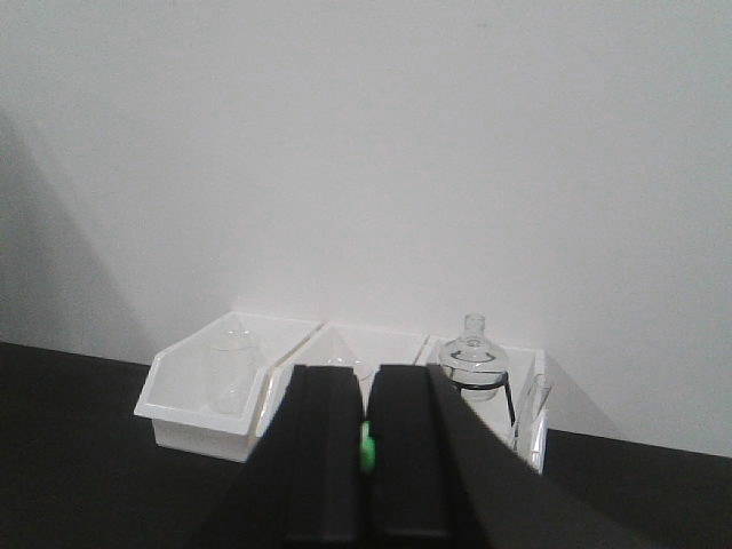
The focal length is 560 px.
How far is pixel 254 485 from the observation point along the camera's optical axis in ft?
0.27

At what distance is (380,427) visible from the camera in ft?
0.32

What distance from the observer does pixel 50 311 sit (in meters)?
1.00

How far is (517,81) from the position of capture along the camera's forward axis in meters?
0.71

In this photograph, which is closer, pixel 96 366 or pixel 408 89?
pixel 408 89

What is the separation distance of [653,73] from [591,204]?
163 millimetres

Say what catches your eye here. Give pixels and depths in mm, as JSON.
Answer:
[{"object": "green spoon", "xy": [366, 450], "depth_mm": 92}]

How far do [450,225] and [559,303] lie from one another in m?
0.18

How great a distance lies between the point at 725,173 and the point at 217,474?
0.69 m

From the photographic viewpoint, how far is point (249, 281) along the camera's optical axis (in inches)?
34.56

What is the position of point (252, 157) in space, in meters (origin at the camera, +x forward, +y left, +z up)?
(0.832, 0.166, 0.146)

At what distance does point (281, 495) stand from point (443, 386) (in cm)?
4.1

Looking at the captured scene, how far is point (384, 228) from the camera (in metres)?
0.80

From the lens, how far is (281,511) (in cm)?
7.6

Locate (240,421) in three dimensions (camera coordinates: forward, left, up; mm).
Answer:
(655, 144, -191)

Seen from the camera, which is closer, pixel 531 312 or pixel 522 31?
pixel 522 31

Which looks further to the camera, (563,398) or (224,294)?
(224,294)

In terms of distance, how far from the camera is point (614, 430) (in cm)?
76.2
